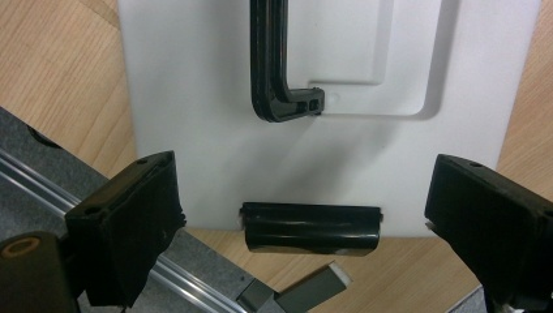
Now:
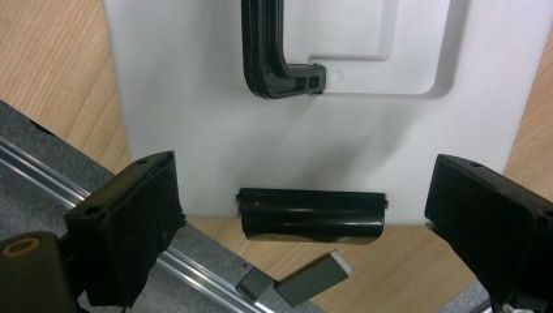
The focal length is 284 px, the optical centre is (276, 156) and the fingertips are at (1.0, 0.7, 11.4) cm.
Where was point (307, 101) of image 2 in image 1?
[307, 122]
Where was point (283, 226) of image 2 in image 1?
[283, 238]
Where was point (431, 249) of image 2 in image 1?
[425, 261]
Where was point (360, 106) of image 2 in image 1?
[356, 126]
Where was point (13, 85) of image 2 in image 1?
[29, 104]
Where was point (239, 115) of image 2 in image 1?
[245, 135]
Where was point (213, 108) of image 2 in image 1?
[220, 128]
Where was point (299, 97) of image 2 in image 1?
[300, 118]
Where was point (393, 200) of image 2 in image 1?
[388, 213]
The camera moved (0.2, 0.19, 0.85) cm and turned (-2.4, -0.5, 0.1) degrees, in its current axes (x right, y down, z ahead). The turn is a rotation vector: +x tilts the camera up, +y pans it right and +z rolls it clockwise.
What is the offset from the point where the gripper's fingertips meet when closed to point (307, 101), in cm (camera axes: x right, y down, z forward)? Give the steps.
Match in image 1: (307, 122)
Lens distortion: small
With the camera's turn undone = (307, 122) rotated by (2.4, 0.5, -0.1) degrees = (310, 110)
Parallax in y = 110 - 101 = 9 px, too small to triangulate
Estimated depth ≈ 12.0 cm
Right of the camera = (x - centre x) * depth / focal length = (307 - 276) * 12.0 / 284 = 1.3 cm
Down from the camera = (y - centre y) * depth / focal length = (101 - 156) * 12.0 / 284 = -2.3 cm
Offset = (right, down, depth) - fingertips = (1.3, -2.3, 12.0) - (1.0, 0.7, 11.4) = (0.3, -3.0, 0.6) cm
If I closed now, would that point be between the fingertips? no
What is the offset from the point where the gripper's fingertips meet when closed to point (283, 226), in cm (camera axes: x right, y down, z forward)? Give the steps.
Match in image 1: (283, 238)
Lens distortion: small
With the camera's turn undone = (283, 238) rotated by (2.4, 0.5, -0.1) degrees = (286, 225)
Parallax in x = 286 - 283 = 3 px, too small to triangulate
Estimated depth ≈ 13.3 cm
Right of the camera = (x - centre x) * depth / focal length = (283 - 276) * 13.3 / 284 = 0.3 cm
Down from the camera = (y - centre y) * depth / focal length = (226 - 156) * 13.3 / 284 = 3.3 cm
Offset = (right, down, depth) - fingertips = (0.3, 3.3, 13.3) - (1.0, 0.7, 11.4) = (-0.7, 2.6, 1.9) cm
If I closed now, would that point be between the fingertips? no
